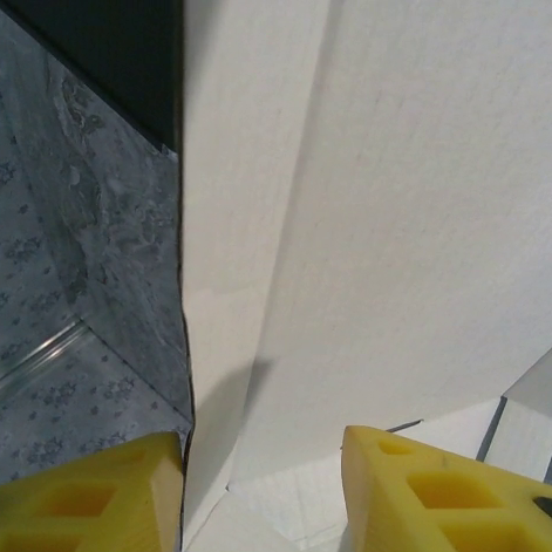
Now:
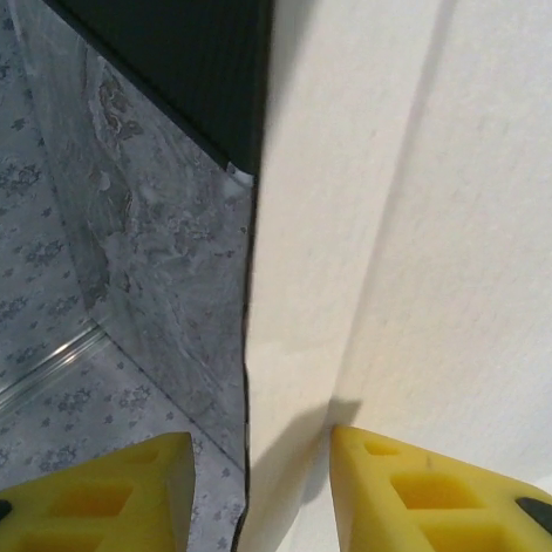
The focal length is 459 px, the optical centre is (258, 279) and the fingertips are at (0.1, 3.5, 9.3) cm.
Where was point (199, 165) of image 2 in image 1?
[157, 155]
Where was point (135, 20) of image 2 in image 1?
[72, 18]
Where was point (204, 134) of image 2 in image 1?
[146, 125]
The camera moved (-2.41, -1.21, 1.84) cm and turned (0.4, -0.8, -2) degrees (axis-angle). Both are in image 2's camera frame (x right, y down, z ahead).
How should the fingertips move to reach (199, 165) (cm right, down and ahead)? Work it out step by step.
Same point in image 1: (157, 155)
Lens distortion: small
Corrected for the turn = (157, 155) rotated by (-0.4, 0.8, 2) degrees = (168, 155)
Shift in x = 168 - 199 = -31 px
Pixels from centre = 168 - 258 = -90 px
Depth = (focal length * move right - pixels from centre * move ahead) / shift = (459 * (-2.41) - (-90) * 1.84) / (-31) = (-1106.19 - (-165.6)) / (-31) = -940.59 / (-31) = 30.3 cm
Right of the camera = (x - centre x) * depth / focal length = (199 - 258) * 30.3 / 459 = -3.9 cm
Down from the camera = (y - centre y) * depth / focal length = (165 - 279) * 30.3 / 459 = -7.5 cm
Offset = (right, down, depth) - fingertips = (-3.9, -7.5, 30.3) - (0.1, 3.5, 9.3) = (-4.0, -11.0, 21.0) cm
Between the fingers? no
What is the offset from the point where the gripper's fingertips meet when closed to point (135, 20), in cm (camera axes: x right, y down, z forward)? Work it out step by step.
Same point in image 1: (72, 18)
Lens distortion: small
Corrected for the turn = (72, 18) rotated by (-0.4, 0.8, 2) degrees = (89, 17)
Shift in x = 89 - 135 = -46 px
Pixels from centre = 89 - 258 = -169 px
Depth = (focal length * move right - pixels from centre * move ahead) / shift = (459 * (-2.41) - (-169) * 1.84) / (-46) = (-1106.19 - (-310.96)) / (-46) = -795.23 / (-46) = 17.3 cm
Right of the camera = (x - centre x) * depth / focal length = (135 - 258) * 17.3 / 459 = -4.6 cm
Down from the camera = (y - centre y) * depth / focal length = (20 - 279) * 17.3 / 459 = -9.8 cm
Offset = (right, down, depth) - fingertips = (-4.6, -9.8, 17.3) - (0.1, 3.5, 9.3) = (-4.7, -13.3, 8.0) cm
Between the fingers? no
